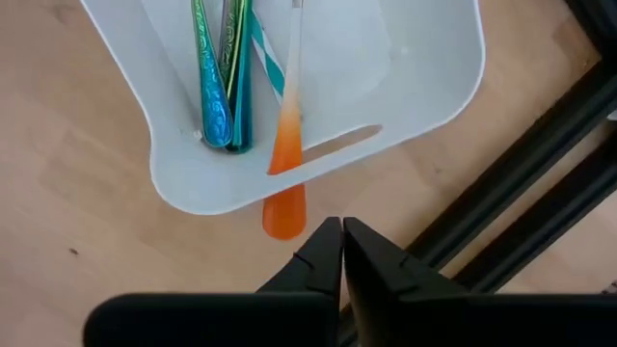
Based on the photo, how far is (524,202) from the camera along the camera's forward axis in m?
0.23

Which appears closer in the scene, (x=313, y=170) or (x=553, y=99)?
(x=313, y=170)

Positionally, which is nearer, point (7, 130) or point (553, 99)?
point (7, 130)

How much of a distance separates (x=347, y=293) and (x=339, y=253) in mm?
186

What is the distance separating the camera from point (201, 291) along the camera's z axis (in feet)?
0.77

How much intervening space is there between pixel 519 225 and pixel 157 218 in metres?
0.26

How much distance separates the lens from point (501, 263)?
23.8 cm

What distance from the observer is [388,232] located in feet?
0.77

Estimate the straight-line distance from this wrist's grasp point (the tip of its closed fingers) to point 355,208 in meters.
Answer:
0.12

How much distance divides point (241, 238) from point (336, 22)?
0.15 meters

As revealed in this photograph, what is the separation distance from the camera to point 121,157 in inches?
7.64

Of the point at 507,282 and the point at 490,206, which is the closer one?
the point at 490,206

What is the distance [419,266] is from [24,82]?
225mm

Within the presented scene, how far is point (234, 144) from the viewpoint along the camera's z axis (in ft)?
0.57

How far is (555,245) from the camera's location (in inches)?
10.07

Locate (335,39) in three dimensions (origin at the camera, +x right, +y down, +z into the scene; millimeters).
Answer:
(14, -76, 173)

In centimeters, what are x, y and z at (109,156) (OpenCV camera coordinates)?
(-12.5, -1.2, 19.3)

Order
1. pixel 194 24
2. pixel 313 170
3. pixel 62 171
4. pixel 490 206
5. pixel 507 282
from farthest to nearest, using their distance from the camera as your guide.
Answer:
pixel 507 282
pixel 490 206
pixel 62 171
pixel 194 24
pixel 313 170

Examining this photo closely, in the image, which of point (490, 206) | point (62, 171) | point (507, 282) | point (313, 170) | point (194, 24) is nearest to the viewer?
point (313, 170)

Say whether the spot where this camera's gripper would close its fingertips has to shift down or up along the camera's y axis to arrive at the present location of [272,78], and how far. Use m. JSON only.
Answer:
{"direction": "up", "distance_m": 0.073}

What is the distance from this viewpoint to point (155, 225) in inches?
8.35

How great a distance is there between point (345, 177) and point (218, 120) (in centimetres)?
9.4

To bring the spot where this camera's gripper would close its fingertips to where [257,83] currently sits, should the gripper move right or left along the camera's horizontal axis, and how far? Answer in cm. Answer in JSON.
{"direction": "left", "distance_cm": 4.0}

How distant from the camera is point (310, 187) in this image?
8.47 inches

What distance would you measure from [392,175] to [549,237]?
0.435 ft

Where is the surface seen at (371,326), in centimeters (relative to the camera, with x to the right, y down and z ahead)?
(1.5, 3.6, 7.3)

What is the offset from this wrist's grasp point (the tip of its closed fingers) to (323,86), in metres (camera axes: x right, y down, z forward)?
(-0.003, -0.070, 0.069)
